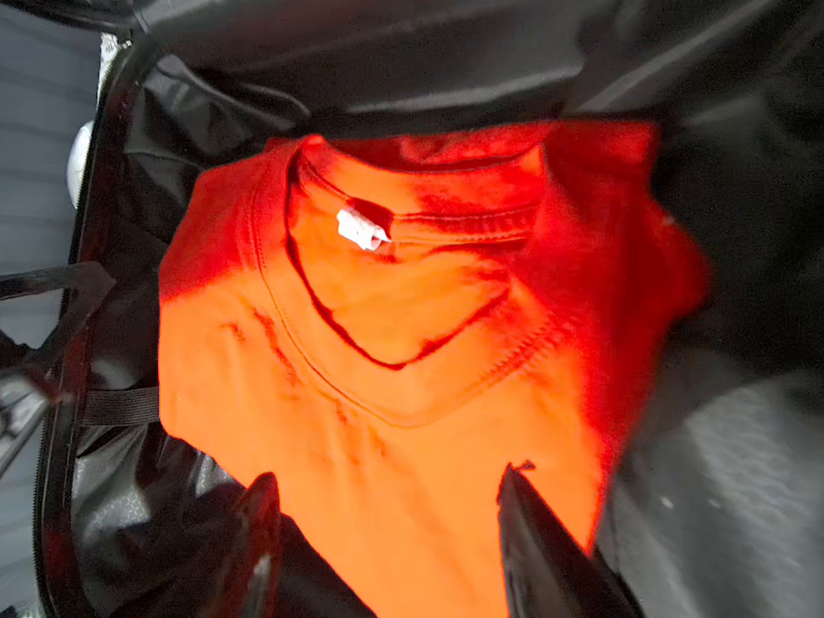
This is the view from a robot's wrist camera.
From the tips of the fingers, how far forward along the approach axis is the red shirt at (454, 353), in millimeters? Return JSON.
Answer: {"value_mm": 54}
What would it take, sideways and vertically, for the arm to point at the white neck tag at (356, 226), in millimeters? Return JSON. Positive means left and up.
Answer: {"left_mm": 15, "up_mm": 6}
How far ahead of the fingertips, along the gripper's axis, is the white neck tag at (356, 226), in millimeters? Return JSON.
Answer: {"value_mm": 125}
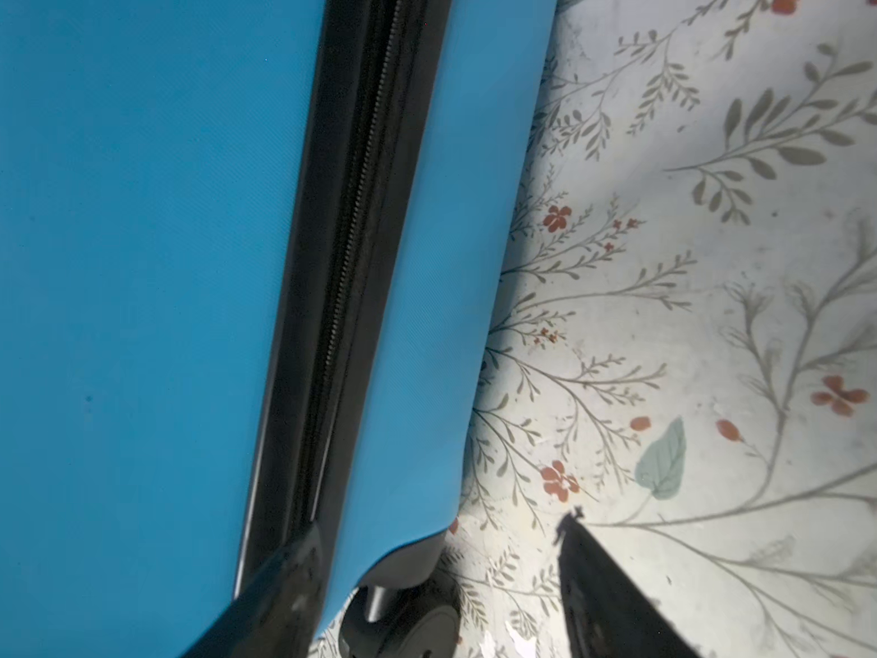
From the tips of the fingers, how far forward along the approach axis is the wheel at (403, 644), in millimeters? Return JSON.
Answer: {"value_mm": 41}
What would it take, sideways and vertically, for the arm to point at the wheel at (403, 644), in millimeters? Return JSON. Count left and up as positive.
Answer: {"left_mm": 18, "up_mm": -130}
